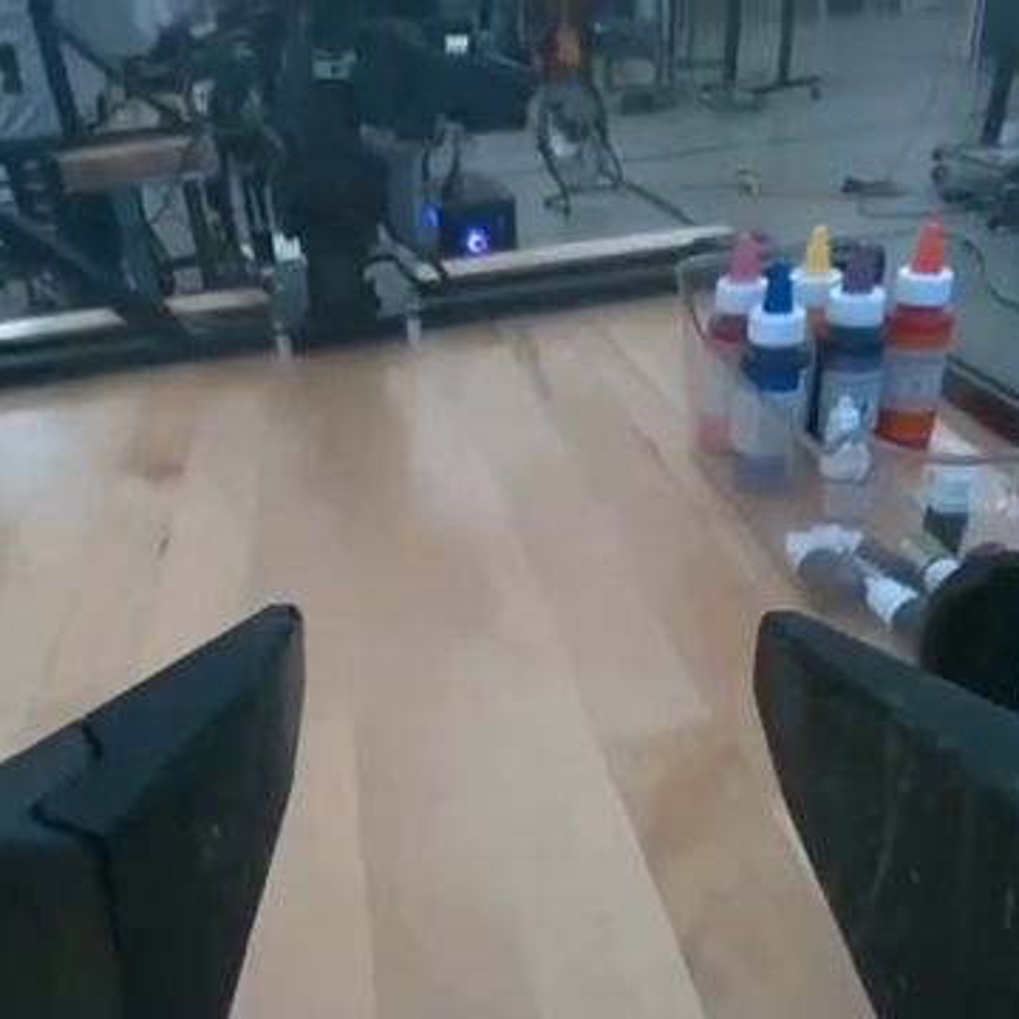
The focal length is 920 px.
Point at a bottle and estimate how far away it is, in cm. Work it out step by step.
Position in the image: (774, 363)
Edge pixels: (755, 490), (787, 268)
Apparent size = sqrt((787 - 755)^2 + (490 - 268)^2) = 224 px
Actual size: about 11.2 cm
Distance from the camera = focal length * actual size / apparent size = 920 * 11.2 / 224 = 46.0 cm
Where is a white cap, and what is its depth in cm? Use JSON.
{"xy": [927, 287], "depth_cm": 45.6}
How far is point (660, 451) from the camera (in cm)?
53.2
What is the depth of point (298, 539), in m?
0.49
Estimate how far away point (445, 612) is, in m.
0.42
